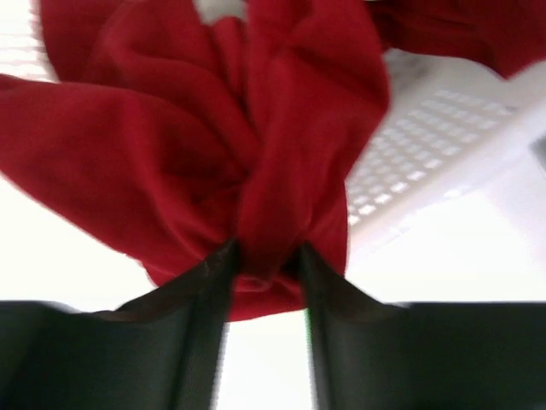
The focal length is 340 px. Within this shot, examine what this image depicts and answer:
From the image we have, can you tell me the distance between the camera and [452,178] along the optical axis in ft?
0.522

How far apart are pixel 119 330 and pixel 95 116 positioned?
0.134m

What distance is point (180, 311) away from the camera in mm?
72

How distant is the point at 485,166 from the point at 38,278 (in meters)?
0.391

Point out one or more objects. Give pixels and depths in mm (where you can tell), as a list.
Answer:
- dark red t-shirt [129,154]: 146 mm
- white mesh basket [409,163]

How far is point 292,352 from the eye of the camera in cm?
31.4

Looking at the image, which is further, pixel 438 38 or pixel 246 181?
pixel 438 38

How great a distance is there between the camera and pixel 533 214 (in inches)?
10.21

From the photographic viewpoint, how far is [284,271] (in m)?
0.136

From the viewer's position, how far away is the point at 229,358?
0.095 m

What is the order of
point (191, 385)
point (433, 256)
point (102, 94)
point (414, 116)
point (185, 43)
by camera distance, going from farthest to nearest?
1. point (433, 256)
2. point (414, 116)
3. point (185, 43)
4. point (102, 94)
5. point (191, 385)

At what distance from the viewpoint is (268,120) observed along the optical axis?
14.7cm

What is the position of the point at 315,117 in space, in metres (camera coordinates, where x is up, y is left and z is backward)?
(0.035, -0.014, -0.138)

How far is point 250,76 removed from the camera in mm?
153

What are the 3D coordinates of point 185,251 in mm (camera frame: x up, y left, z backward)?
(-21, 41, -145)

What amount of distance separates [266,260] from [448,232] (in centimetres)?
19.9

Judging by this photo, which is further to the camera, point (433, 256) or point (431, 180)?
point (433, 256)

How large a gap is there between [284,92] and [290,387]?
290 mm
